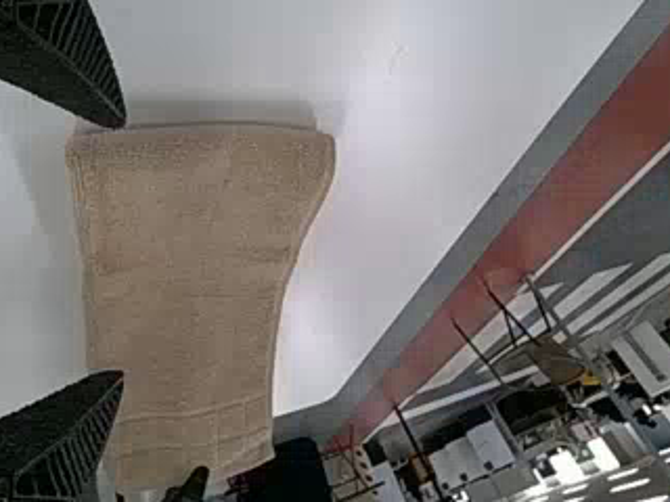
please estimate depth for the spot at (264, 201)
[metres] 0.371 metres.
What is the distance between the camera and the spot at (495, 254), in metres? 2.985 metres.
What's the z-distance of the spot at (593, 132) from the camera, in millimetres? 2230 millimetres.
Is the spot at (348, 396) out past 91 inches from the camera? Yes.
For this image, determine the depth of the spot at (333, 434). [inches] 221.2 inches.
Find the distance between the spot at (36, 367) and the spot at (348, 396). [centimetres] 422.5 centimetres.
